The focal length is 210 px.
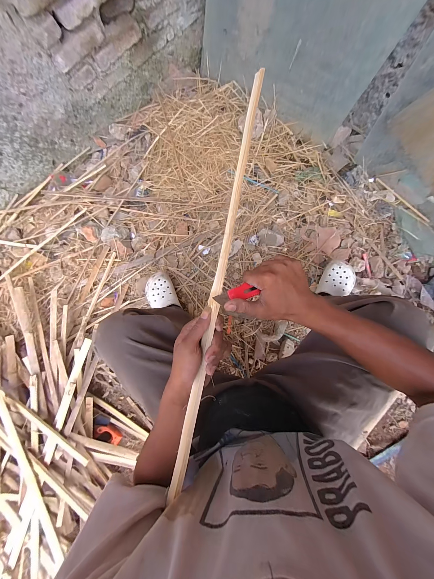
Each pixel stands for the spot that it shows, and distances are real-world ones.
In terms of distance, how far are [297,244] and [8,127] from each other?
1.14 metres

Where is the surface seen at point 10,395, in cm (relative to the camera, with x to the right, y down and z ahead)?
(-69.7, 35.6, 72.4)

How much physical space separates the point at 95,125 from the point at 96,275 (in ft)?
2.15

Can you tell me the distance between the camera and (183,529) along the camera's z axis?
236mm

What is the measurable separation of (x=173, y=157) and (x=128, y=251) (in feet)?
1.46

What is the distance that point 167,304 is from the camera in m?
0.78

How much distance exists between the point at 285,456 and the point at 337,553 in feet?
0.52

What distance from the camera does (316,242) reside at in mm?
836

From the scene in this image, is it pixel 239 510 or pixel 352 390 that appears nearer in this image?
pixel 239 510

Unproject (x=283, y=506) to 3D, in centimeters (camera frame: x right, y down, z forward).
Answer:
(7.3, 24.1, 23.8)

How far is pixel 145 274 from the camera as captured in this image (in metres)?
0.88

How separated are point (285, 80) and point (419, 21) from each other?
14.58 inches

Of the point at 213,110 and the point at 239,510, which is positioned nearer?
the point at 239,510

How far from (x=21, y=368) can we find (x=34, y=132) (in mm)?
878

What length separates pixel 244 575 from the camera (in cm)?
18.1

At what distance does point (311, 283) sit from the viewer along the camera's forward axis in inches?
33.12

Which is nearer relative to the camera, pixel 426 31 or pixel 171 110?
pixel 426 31

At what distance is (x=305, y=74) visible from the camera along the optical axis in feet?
2.45

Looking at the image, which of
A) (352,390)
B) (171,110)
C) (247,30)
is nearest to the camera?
(352,390)

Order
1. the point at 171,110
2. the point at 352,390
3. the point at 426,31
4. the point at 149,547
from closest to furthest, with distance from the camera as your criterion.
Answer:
the point at 149,547
the point at 352,390
the point at 426,31
the point at 171,110

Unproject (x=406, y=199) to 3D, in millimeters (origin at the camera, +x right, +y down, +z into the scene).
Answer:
(724, -343, 820)

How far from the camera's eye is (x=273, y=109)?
875 mm

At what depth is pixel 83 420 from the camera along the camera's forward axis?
74.2 cm
